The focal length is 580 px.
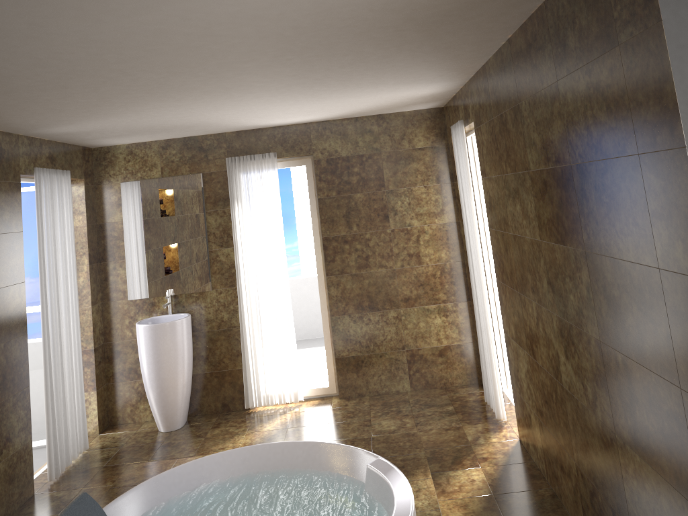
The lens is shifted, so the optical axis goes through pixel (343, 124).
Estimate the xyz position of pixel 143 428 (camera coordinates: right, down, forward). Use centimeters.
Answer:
(-172, 262, 499)

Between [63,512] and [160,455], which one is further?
[160,455]

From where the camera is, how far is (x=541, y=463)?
3447mm

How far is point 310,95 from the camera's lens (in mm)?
4086

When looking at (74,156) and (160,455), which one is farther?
(74,156)

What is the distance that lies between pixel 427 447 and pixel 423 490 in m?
0.85

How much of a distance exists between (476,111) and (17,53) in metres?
2.84

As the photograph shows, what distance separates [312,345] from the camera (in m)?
7.36

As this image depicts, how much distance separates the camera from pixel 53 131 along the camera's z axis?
435 centimetres

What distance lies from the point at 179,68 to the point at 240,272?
286 cm

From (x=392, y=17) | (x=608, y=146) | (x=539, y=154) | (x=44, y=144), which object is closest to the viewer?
(x=608, y=146)

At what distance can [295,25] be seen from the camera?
8.08 ft

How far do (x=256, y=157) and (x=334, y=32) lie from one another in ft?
9.75

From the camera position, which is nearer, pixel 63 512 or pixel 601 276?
pixel 601 276

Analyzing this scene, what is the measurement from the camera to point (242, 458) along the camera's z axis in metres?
3.79

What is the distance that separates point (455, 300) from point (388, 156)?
4.70ft

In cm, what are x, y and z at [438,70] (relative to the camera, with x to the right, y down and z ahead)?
(61, -35, 376)

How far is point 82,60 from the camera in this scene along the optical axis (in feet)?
8.54

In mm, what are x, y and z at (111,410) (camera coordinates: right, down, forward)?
(-2074, 2559, 5188)

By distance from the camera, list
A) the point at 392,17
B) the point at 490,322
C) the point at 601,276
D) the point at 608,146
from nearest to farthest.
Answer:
the point at 608,146, the point at 601,276, the point at 392,17, the point at 490,322

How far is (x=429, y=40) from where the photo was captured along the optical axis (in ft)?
9.74

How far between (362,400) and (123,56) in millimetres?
3825

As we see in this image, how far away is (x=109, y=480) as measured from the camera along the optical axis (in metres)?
4.05
